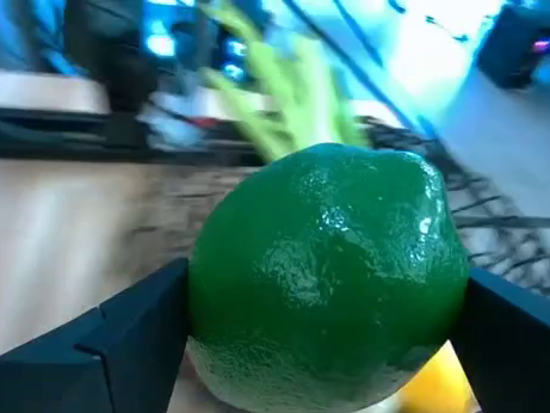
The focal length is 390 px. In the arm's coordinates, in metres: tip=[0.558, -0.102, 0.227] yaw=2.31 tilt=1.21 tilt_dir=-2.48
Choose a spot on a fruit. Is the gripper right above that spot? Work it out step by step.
Fruit: at (208, 297)
Spot straight below the gripper: (329, 284)
Gap right in the picture ≈ -0.031 m
Gap up in the picture ≈ -0.015 m
Picture right, in the arm's axes = (cos(yaw), sin(yaw)) = (cos(2.31), sin(2.31)) = (-0.674, 0.739)
Picture up, in the arm's axes = (-sin(yaw), cos(yaw)) = (-0.739, -0.674)
Move = gap right × picture right + gap up × picture up = -0.031 × (-0.674, 0.739) + (-0.015) × (-0.739, -0.674) = (0.032, -0.013) m
New position = tip + move = (0.558, -0.102) + (0.032, -0.013) = (0.590, -0.115) m
Distance to move = √(0.032² + (-0.013)²) = 0.035 m
Lined up (within 0.02 m)? 0.035 ≥ 0.02, so no
